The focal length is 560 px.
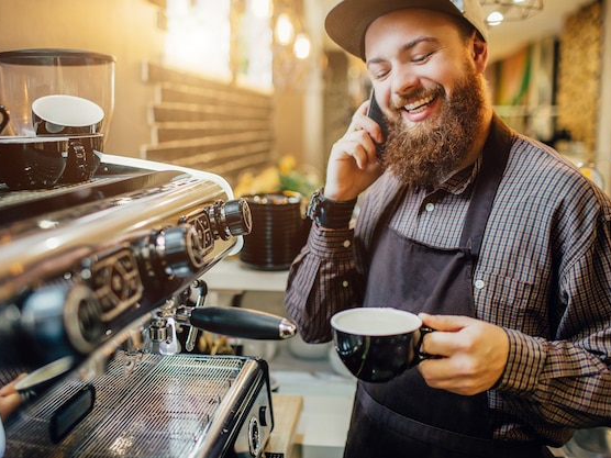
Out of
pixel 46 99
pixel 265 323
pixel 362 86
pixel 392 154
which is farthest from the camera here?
pixel 362 86

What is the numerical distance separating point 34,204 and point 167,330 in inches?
12.5

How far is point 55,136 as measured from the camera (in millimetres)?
871

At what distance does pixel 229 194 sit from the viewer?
1.07 meters

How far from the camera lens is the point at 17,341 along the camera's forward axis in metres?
0.52

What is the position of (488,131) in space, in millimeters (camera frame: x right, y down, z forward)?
(418, -224, 1281)

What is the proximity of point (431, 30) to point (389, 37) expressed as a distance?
0.29 feet

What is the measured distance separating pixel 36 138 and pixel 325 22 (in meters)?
0.80

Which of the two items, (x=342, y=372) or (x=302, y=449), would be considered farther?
(x=342, y=372)

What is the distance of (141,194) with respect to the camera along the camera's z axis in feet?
2.73

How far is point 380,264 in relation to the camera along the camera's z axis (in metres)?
1.34

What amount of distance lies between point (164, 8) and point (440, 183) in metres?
1.73

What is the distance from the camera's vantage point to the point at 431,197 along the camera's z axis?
1.29m

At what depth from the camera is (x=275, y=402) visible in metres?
1.42

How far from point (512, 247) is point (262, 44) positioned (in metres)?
3.54

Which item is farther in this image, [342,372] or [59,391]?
[342,372]

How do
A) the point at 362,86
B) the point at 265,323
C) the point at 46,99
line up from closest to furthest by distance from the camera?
1. the point at 265,323
2. the point at 46,99
3. the point at 362,86

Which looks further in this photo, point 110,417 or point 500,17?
point 500,17

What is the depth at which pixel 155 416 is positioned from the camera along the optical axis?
899 millimetres

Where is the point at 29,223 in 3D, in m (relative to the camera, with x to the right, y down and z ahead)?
(-0.30, -0.01, 0.60)

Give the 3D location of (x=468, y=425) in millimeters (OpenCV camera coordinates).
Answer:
(329, 397, 1130)

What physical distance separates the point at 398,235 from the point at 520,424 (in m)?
0.47

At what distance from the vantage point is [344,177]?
1345 millimetres
